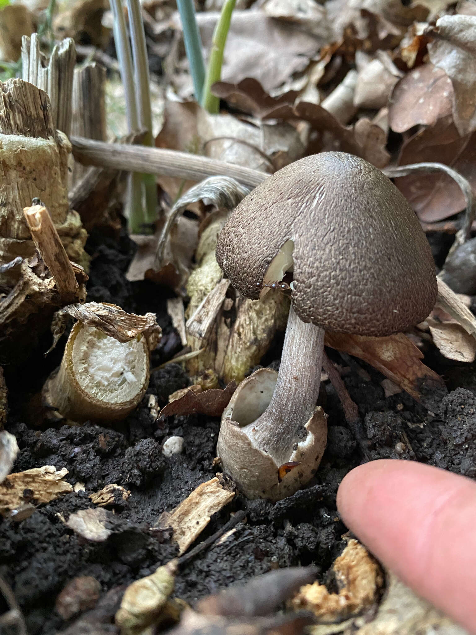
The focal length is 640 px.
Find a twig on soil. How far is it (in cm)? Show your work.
Location: (159, 161)
Edges: (73, 148), (270, 175)
Apparent size = √((270 - 73)² + (175 - 148)²) = 199 px
True size ≈ 5.0 cm
Depth = focal length · true size / apparent size = 640 · 5.0 / 199 = 16.1 cm
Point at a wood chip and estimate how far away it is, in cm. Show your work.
Location: (349, 585)
Edges: (296, 610), (376, 562)
Apparent size = √((376 - 296)² + (610 - 562)²) = 93 px
True size ≈ 1.5 cm
Depth = focal length · true size / apparent size = 640 · 1.5 / 93 = 10.3 cm
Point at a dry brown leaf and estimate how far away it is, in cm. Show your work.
Location: (316, 119)
Edges: (215, 84), (389, 155)
Apparent size = √((389 - 215)² + (155 - 84)²) = 188 px
True size ≈ 5.5 cm
Depth = focal length · true size / apparent size = 640 · 5.5 / 188 = 18.7 cm
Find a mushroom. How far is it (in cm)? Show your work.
Location: (328, 291)
Edges: (254, 497), (359, 159)
Apparent size = √((359 - 254)² + (497 - 159)²) = 354 px
True size ≈ 6.7 cm
Depth = focal length · true size / apparent size = 640 · 6.7 / 354 = 12.1 cm
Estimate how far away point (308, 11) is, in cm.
24.6
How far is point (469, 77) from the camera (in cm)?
16.7
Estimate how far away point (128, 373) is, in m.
0.137
